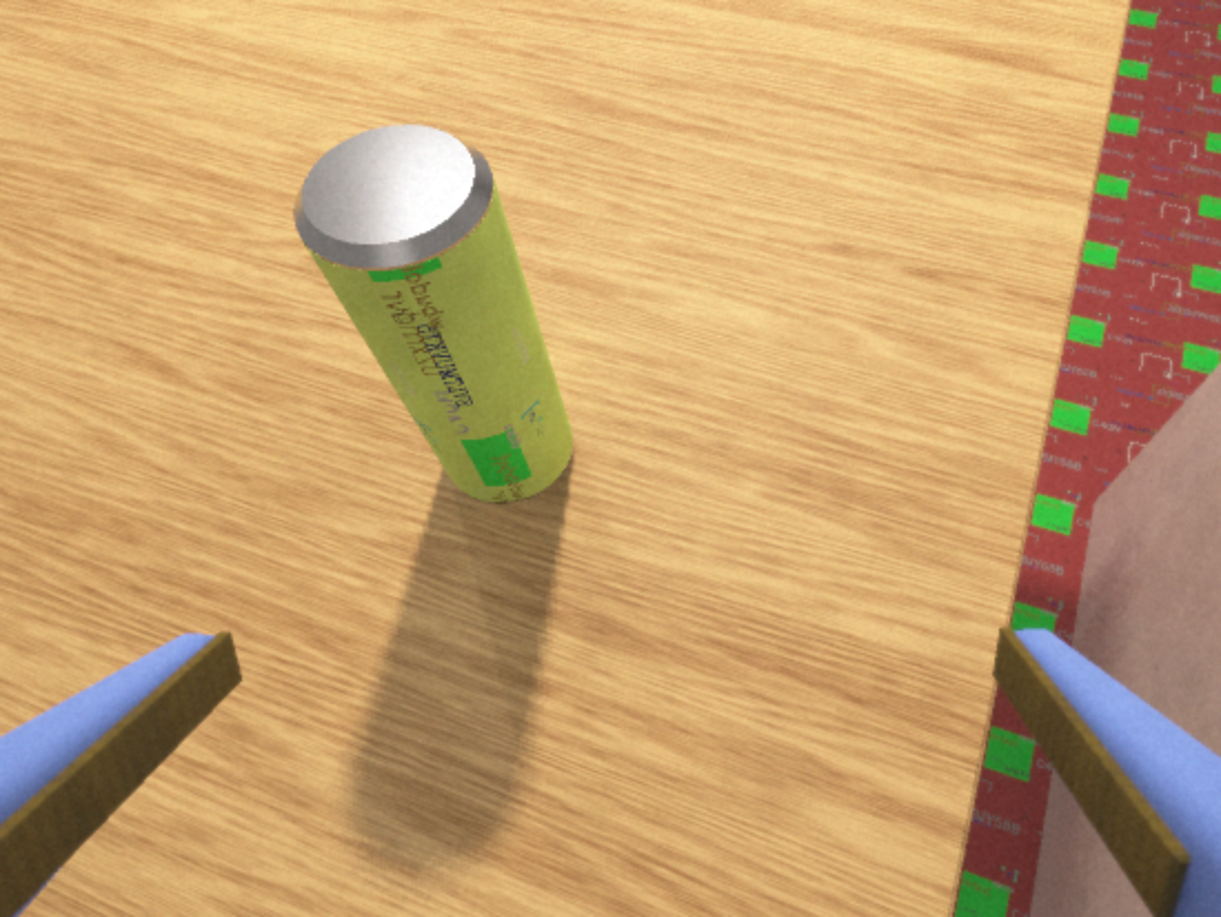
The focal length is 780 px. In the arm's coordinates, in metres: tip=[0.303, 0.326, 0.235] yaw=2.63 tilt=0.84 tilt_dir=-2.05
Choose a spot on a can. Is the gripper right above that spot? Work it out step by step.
Can: pixel (440, 303)
Where the gripper would land, going straight down: (678, 806)
Gap right in the picture ≈ -0.058 m
Gap up in the picture ≈ 0.115 m
Picture right, in the arm's axes = (cos(yaw), sin(yaw)) = (cos(2.63), sin(2.63)) = (-0.872, 0.490)
Picture up, in the arm's axes = (-sin(yaw), cos(yaw)) = (-0.490, -0.872)
Move = gap right × picture right + gap up × picture up = -0.058 × (-0.872, 0.490) + 0.115 × (-0.490, -0.872) = (-0.006, -0.129) m
New position = tip + move = (0.303, 0.326) + (-0.006, -0.129) = (0.297, 0.197) m
Distance to move = √((-0.006)² + (-0.129)²) = 0.129 m
Lined up (within 0.02 m)? 0.129 ≥ 0.02, so no
